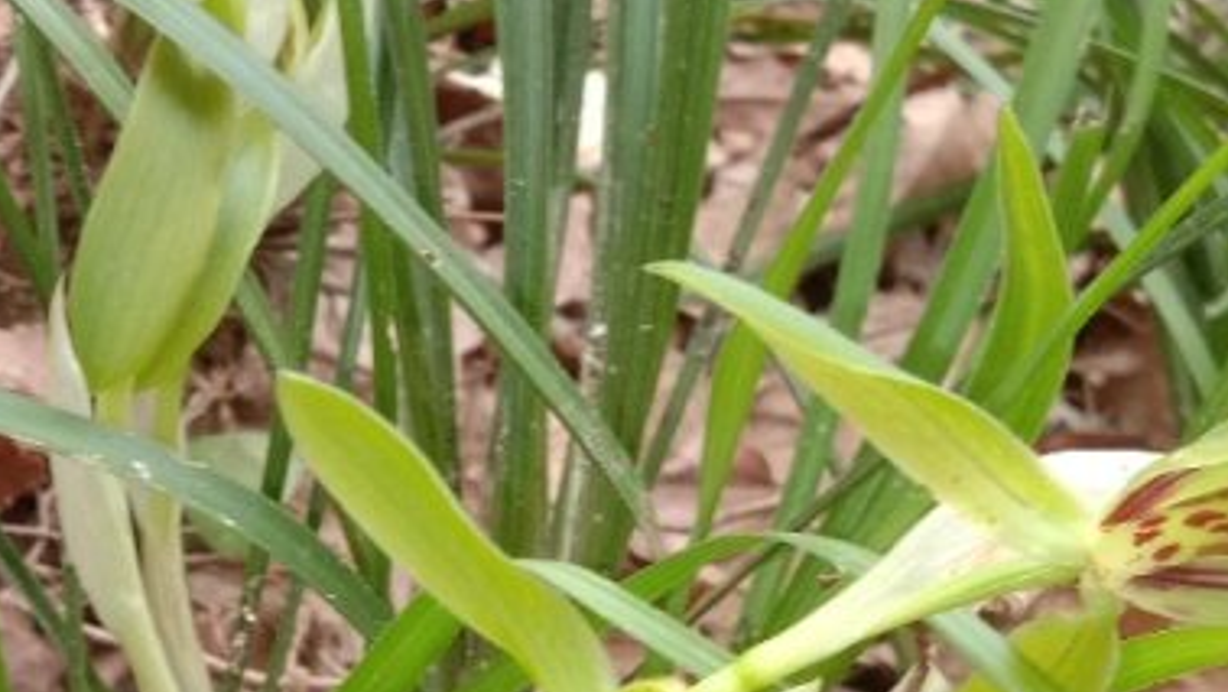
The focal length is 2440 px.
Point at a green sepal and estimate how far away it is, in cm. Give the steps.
Location: (908, 420)
Edges: (661, 261), (1083, 544)
Apparent size = √((1083 - 661)² + (544 - 261)²) = 508 px
Actual size ≈ 3.5 cm
Distance from the camera = focal length × actual size / apparent size = 2440 × 3.5 / 508 = 16.8 cm
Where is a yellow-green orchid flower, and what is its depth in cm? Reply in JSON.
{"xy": [1174, 501], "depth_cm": 17.2}
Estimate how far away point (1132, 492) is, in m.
0.17
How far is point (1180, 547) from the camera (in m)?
0.17
